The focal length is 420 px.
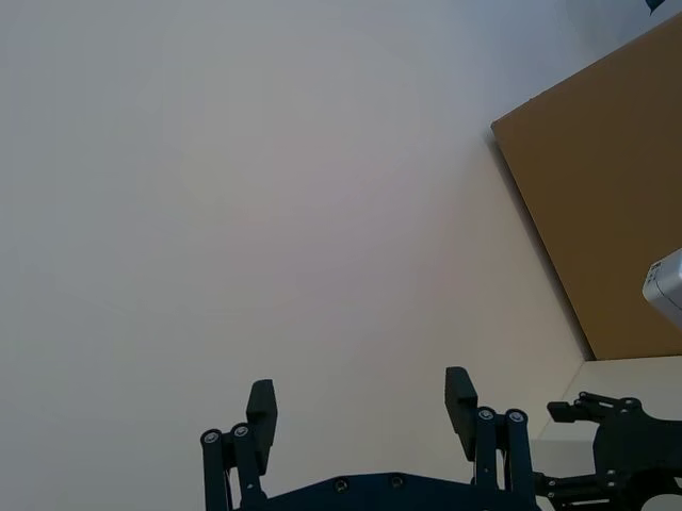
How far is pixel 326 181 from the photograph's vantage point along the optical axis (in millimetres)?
554

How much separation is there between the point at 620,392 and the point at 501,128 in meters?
0.535

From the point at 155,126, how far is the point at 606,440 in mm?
486

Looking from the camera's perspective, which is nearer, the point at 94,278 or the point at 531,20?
the point at 94,278

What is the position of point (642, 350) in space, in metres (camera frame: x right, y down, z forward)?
(0.586, 0.199, 0.813)

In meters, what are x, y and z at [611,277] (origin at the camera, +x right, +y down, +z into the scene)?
(0.514, 0.054, 0.797)

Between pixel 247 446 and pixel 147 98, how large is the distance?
1.257ft

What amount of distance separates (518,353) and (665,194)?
361 mm

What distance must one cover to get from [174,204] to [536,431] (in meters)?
0.677

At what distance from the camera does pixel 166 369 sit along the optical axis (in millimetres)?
382

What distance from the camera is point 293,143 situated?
531 mm

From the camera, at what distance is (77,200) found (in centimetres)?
36.9

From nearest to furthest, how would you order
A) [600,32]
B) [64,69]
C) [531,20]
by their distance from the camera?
[64,69], [531,20], [600,32]

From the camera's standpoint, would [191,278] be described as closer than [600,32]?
Yes

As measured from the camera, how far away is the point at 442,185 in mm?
715

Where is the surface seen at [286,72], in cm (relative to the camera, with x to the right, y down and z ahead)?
(-7.3, -22.8, 54.1)

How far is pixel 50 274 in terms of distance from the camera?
0.346 m

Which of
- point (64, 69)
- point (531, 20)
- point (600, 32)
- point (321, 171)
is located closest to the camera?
point (64, 69)

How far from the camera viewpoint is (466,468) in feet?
1.896

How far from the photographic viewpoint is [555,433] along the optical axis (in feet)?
2.282

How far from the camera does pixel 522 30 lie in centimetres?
110.5

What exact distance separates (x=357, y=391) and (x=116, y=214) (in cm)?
32.5

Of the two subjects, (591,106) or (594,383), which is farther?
(594,383)
